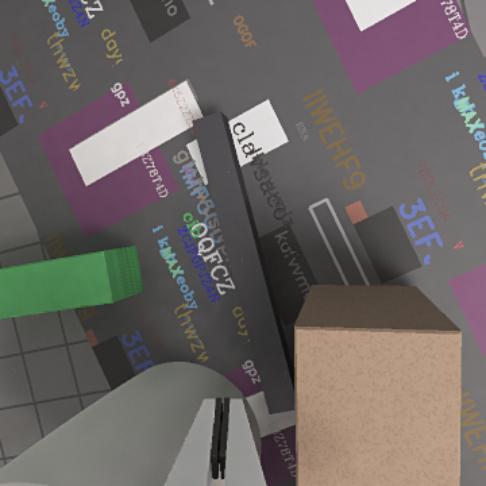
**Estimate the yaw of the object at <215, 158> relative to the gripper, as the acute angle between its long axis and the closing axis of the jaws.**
75°

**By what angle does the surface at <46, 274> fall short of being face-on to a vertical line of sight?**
0°

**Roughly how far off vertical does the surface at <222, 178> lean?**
90°

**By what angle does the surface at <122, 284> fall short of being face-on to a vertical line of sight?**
90°

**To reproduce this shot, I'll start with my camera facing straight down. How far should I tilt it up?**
14°

